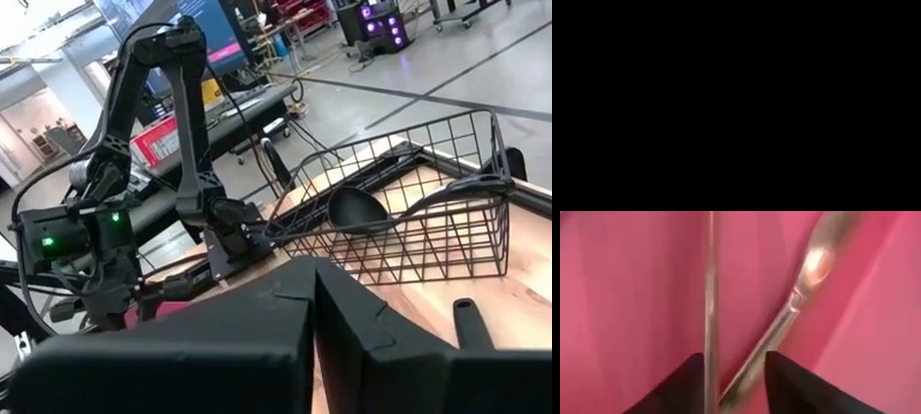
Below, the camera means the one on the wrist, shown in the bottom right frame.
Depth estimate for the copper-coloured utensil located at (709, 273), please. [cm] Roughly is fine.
16
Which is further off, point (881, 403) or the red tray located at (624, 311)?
point (881, 403)
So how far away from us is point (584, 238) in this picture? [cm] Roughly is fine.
13
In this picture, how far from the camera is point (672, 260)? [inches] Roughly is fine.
6
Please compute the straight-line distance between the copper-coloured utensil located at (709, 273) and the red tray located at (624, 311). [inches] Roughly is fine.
2
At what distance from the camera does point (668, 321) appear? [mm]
149
